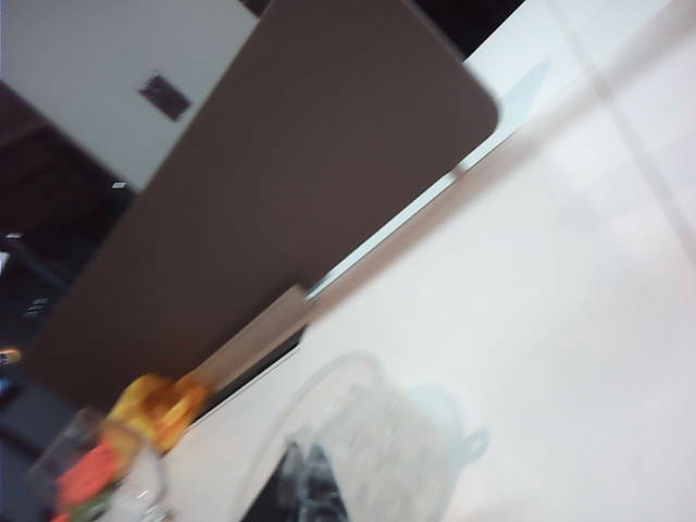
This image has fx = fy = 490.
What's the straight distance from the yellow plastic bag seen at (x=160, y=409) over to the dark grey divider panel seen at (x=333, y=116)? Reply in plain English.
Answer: That's roughly 69.9 cm.
